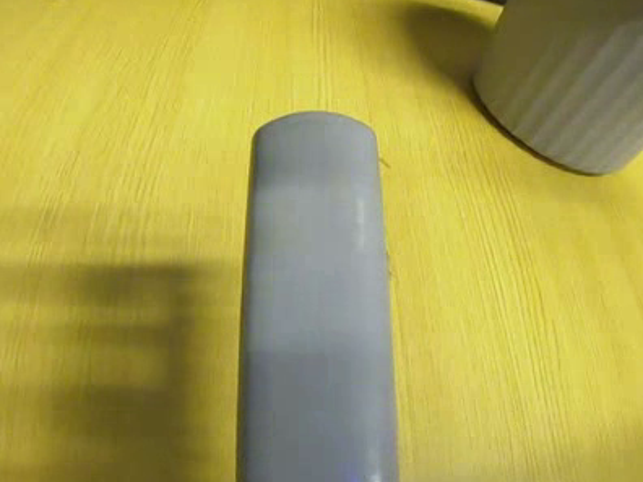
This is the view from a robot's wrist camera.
I'd like the distance from the camera to point (205, 106). In cm, please.
37.8
How much is the distance from the broom near (317, 344) to the bin near (608, 59)? In cm, please.
35.9
Is the bin near (608, 59) at a shallower depth than the broom near (317, 344)?
no
Which object, the table near (15, 278) or point (202, 228), has more distance to the camera?
point (202, 228)
Which object lies further away from the lens, point (200, 435) or point (604, 445)?
point (604, 445)
how far is it the table near (15, 278) to point (580, 301)
In cm, please.
37.4
From where this photo was taken, how far away is point (233, 169)? In cm, please.
34.3
